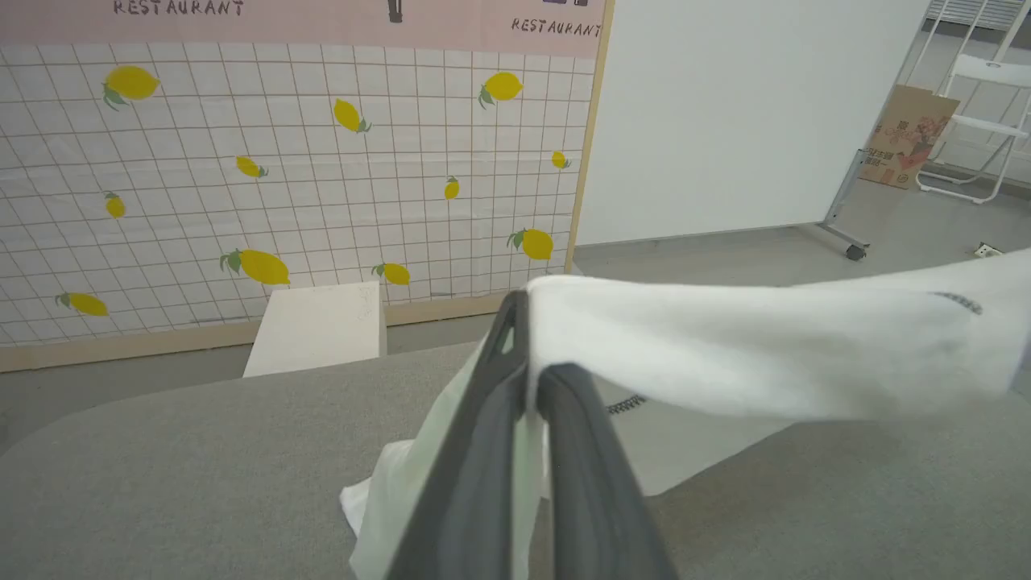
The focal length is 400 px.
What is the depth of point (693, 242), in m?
1.477
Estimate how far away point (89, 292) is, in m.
0.732
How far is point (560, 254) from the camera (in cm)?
100.9
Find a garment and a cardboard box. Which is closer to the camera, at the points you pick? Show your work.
Garment: pixel (725, 363), depth ≈ 12.3 cm
Cardboard box: pixel (918, 111), depth ≈ 191.0 cm
Compare the depths: 12.3 < 191.0
Closer to the camera: garment
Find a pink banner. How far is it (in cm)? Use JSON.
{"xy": [532, 26], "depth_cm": 70.0}
